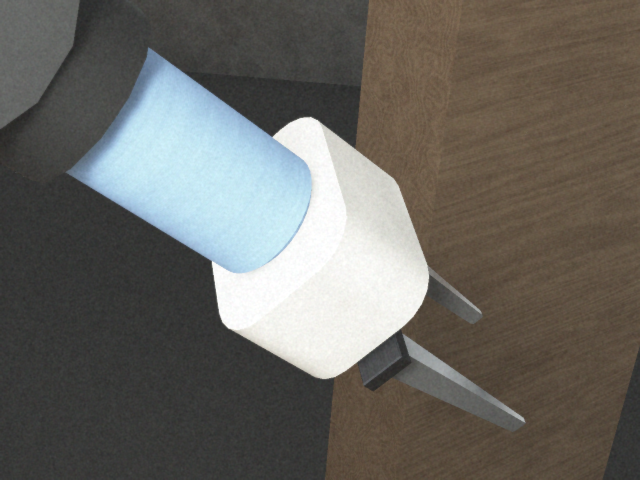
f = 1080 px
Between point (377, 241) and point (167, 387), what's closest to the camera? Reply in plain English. Of point (377, 241) and point (167, 387), the lower depth value goes to point (377, 241).
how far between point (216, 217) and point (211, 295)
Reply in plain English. Measured in 3D, the distance from point (216, 217) to point (211, 295) is 1.91m.
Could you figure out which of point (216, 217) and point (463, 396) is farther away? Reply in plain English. Depth comparison of point (216, 217) and point (463, 396): the farther is point (463, 396).
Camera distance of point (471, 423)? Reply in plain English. Point (471, 423) has a depth from the camera of 1.37m.
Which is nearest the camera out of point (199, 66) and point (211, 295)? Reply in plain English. Of the two, point (199, 66) and point (211, 295), the one nearest the camera is point (211, 295).
